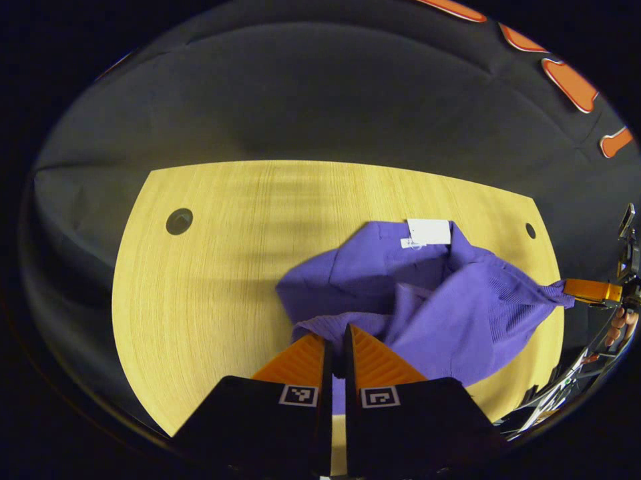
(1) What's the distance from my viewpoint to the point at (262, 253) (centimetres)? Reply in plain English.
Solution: Close to 33.2 cm.
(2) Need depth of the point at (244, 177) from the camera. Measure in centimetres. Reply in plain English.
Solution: It's roughly 38.9 cm from the lens.
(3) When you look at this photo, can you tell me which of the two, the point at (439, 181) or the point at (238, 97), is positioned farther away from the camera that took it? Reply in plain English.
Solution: It's the point at (439, 181).
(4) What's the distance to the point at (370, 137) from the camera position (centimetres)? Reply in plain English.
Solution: The camera is 29.0 cm from the point at (370, 137).
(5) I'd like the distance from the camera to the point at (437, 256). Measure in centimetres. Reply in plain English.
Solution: Maybe 32.9 cm.
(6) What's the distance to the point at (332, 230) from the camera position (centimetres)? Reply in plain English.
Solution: The depth is 35.2 cm.
